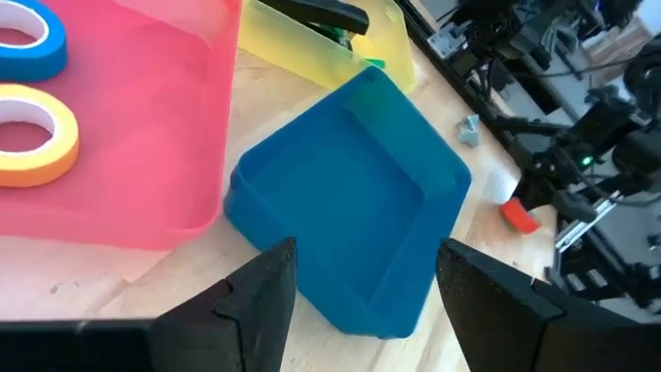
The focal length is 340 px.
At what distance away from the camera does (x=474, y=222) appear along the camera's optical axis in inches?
19.42

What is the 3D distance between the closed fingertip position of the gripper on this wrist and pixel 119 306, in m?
0.189

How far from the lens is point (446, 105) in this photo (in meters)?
0.608

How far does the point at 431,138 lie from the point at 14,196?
385mm

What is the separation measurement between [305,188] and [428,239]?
0.141 metres

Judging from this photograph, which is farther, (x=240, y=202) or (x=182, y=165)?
(x=182, y=165)

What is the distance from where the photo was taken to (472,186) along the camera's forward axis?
0.535m

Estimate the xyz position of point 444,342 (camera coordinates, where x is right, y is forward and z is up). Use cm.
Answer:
(11.9, 35.6, -16.4)

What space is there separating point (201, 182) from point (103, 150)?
0.075m

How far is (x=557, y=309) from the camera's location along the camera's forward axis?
60 mm

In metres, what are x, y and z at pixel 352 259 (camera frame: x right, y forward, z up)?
(0.020, 0.336, -0.071)

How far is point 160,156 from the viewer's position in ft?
0.890

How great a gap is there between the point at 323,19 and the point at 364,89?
0.106 m

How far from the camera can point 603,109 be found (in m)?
0.441

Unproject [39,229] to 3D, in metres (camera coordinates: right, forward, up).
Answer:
(-0.174, 0.196, -0.024)

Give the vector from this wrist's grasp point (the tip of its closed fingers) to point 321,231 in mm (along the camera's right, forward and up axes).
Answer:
(-21, 220, -23)

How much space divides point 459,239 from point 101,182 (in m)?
0.407

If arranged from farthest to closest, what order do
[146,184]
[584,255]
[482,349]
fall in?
[584,255], [146,184], [482,349]

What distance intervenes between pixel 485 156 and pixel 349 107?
312 millimetres

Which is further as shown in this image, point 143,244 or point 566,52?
point 566,52

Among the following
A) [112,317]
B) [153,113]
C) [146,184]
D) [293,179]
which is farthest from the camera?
[293,179]

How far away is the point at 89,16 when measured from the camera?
0.290m

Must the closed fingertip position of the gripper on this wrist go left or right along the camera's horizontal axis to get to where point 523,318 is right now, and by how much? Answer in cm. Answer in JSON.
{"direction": "right", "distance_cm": 2.6}

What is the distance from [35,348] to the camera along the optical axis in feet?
0.117

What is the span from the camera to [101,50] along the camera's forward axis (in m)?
0.282

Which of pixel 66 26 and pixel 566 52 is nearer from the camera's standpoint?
pixel 66 26

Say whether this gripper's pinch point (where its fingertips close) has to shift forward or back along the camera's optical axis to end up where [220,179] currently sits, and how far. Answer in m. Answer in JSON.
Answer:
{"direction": "forward", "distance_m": 0.110}
